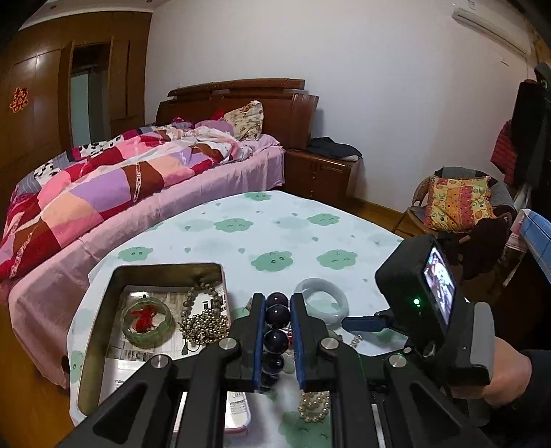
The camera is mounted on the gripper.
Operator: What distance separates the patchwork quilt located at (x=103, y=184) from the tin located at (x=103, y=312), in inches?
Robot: 29.5
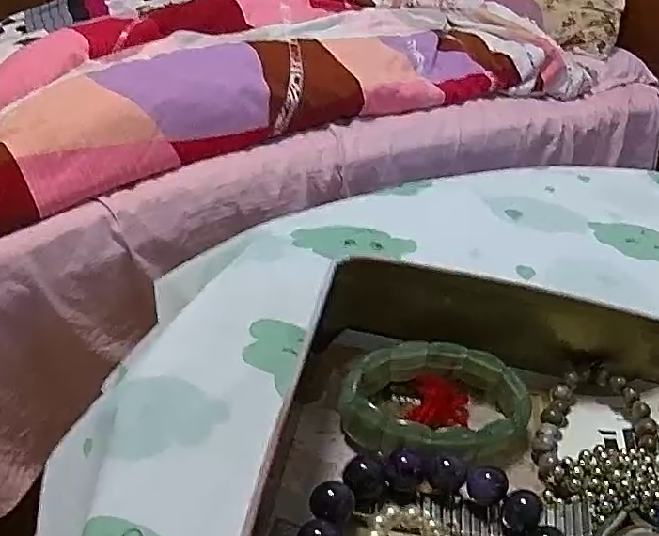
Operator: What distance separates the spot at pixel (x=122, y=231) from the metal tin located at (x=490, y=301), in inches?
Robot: 22.8
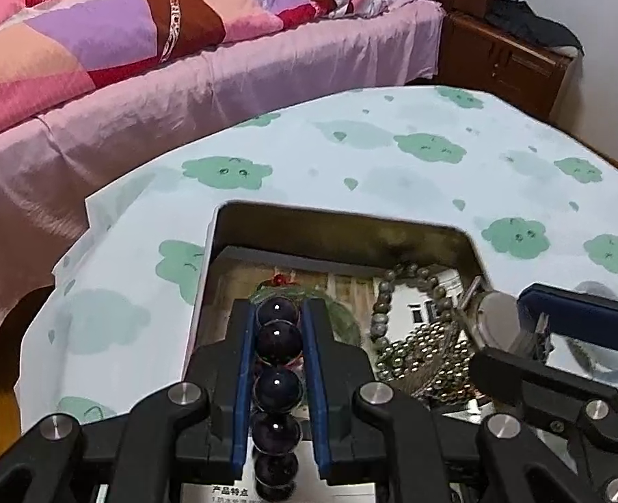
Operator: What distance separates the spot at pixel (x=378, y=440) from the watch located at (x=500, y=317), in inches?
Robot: 3.3
